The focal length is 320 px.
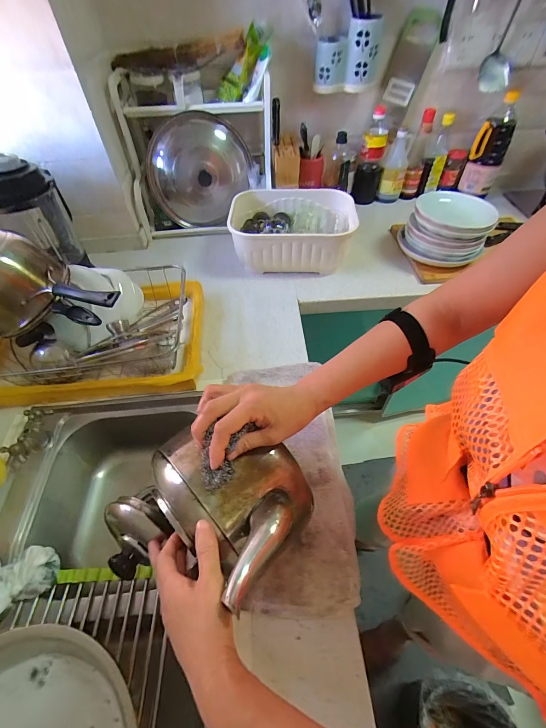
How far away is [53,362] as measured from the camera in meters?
0.63

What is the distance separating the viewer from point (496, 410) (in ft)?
0.85

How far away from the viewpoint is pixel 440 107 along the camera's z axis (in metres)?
0.97

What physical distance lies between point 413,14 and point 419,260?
0.62 meters

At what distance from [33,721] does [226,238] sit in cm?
104.3

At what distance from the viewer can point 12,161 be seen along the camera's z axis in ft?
2.13

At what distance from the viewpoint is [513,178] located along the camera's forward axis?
45.65 inches

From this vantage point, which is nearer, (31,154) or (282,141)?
(31,154)

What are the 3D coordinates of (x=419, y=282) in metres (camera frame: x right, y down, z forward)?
(0.396, -0.219, 0.864)

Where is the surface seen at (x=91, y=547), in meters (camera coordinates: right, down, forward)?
(-0.351, 0.355, 0.620)

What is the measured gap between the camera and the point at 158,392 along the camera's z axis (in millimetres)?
652

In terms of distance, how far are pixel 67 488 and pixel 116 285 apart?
1.440 feet

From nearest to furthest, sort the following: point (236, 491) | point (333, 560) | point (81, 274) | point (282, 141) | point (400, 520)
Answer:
point (236, 491) → point (400, 520) → point (333, 560) → point (81, 274) → point (282, 141)

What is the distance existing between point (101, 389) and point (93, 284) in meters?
0.24

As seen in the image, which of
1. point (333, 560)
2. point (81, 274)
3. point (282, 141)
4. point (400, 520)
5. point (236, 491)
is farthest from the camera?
point (282, 141)

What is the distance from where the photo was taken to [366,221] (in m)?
1.11

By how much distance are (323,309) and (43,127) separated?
0.80 meters

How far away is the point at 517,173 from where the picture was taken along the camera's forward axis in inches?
45.43

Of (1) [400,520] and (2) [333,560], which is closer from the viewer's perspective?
(1) [400,520]

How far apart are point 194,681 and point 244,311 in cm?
67.6

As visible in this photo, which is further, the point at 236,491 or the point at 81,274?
the point at 81,274

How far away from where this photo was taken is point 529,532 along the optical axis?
7.91 inches

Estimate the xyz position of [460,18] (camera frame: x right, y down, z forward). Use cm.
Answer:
(49.5, -91.1, 84.6)
